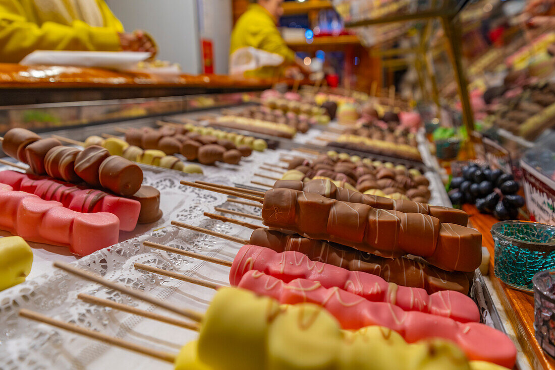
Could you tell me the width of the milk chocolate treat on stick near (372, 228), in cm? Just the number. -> 3.1
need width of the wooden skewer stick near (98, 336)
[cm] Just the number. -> 0.4
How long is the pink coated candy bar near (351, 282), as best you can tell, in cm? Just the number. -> 16.0
